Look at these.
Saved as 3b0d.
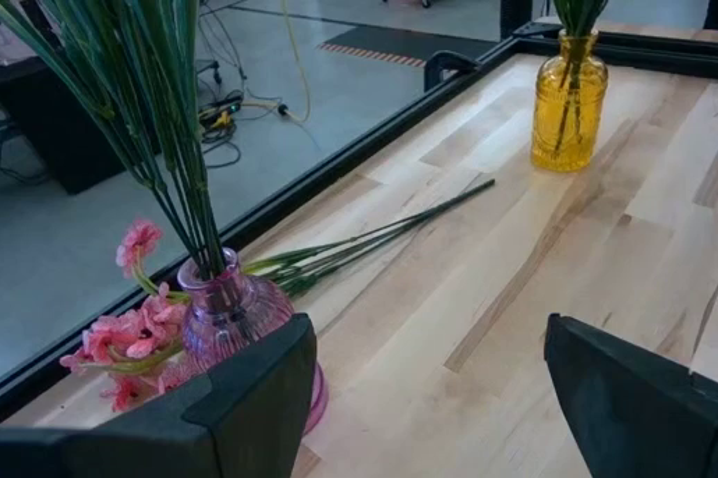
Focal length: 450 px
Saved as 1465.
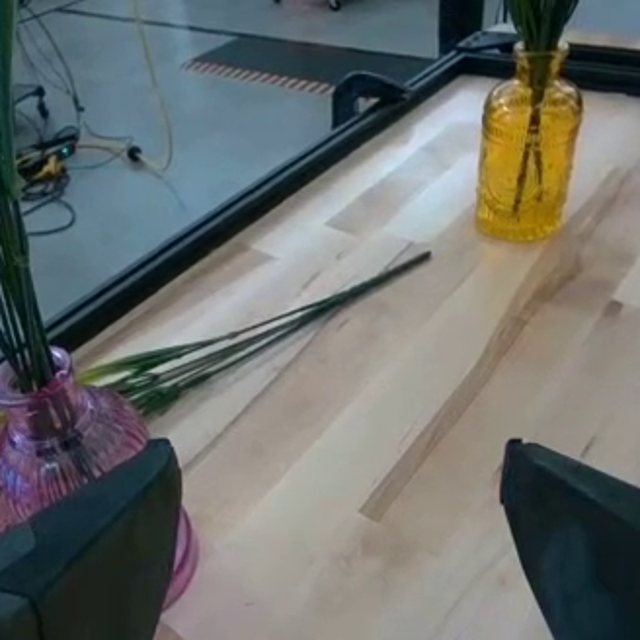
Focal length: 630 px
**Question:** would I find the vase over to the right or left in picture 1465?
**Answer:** Right

